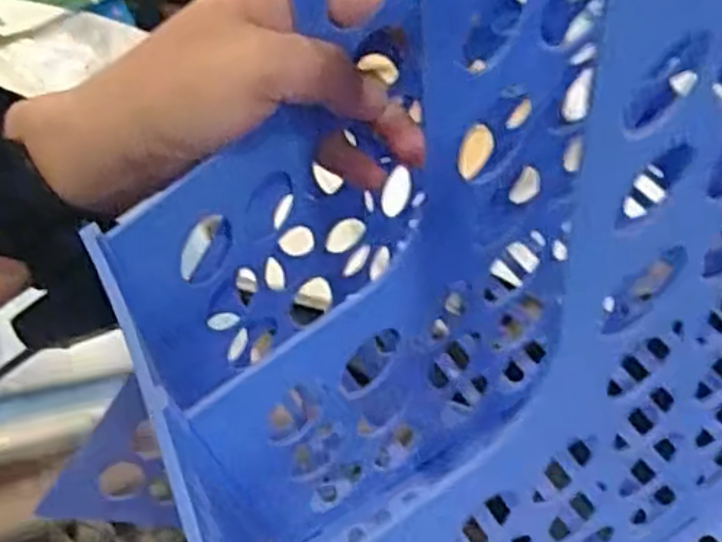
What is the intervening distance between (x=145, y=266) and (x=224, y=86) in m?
0.074

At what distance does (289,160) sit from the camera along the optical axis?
33.9 cm

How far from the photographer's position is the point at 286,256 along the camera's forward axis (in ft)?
1.200

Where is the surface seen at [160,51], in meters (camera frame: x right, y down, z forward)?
(-0.069, -0.073, 0.296)

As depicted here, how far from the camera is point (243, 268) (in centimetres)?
35.7

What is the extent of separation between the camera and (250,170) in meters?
0.331

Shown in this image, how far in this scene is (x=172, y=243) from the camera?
32.5cm

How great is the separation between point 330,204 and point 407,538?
0.139 m

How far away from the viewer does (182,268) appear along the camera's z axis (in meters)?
0.335

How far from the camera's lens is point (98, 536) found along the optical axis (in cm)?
102.6

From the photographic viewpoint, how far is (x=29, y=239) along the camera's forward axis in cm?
33.4

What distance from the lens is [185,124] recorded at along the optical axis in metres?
0.304

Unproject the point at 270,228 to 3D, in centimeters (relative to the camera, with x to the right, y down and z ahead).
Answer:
(-3.8, -1.6, 35.4)

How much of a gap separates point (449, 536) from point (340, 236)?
13.4 cm

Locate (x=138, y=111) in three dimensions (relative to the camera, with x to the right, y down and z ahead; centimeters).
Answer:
(-7.9, -5.5, 30.2)
